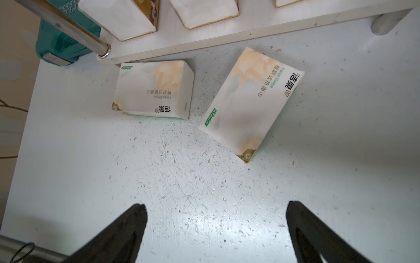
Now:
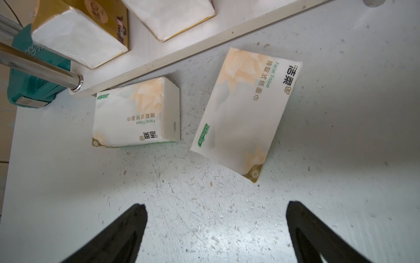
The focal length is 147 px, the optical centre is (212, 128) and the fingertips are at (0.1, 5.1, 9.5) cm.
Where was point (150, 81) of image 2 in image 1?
[171, 62]
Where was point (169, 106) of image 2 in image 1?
[184, 87]
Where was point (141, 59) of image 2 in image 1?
[166, 41]
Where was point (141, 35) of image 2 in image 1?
[169, 19]
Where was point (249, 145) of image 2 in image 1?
[247, 132]
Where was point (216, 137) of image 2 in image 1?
[221, 121]
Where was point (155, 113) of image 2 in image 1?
[172, 91]
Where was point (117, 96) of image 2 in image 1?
[140, 70]
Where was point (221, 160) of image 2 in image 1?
[222, 140]
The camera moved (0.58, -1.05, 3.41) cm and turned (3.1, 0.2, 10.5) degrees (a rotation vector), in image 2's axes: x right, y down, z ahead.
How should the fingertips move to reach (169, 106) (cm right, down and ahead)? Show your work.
Match in image 1: (184, 87)
Lens distortion: small
Without the rotation = (184, 87) rotated by (-3.1, -0.2, -10.5) degrees = (178, 101)
Shift in x = 178 − 169 = 9 px, too small to triangulate
Estimated depth ≈ 22.8 cm
Right of the camera ≈ -6.8 cm
Down from the camera ≈ -3.2 cm
Offset = (right, down, depth) − fingertips = (-6.8, -3.2, 22.8) − (0.1, 5.1, 9.5) = (-6.9, -8.3, 13.3) cm
Between the fingers? no
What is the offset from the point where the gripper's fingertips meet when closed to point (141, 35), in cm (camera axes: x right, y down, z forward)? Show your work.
Match in image 1: (169, 19)
Lens distortion: small, but non-square pixels can throw off triangulation
Estimated depth ≈ 23.6 cm
Right of the camera ≈ -11.5 cm
Down from the camera ≈ -13.9 cm
Offset = (right, down, depth) − fingertips = (-11.5, -13.9, 23.6) − (0.1, 5.1, 9.5) = (-11.6, -19.0, 14.1) cm
Between the fingers? no
